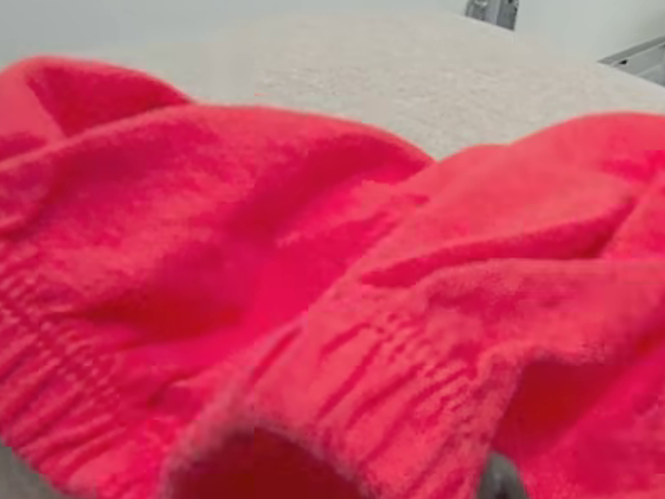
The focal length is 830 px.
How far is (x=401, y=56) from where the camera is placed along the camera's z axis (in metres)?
0.464

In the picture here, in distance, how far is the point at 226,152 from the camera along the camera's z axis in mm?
183

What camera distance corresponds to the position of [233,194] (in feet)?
0.591

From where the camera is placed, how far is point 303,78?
397 mm

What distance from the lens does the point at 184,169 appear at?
7.14 inches

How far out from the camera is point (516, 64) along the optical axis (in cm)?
49.7

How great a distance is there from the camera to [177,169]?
0.593 feet

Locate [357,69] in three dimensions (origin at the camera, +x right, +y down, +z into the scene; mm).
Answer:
(14, -85, 428)

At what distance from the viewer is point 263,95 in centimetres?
37.0

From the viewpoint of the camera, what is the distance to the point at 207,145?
183 millimetres
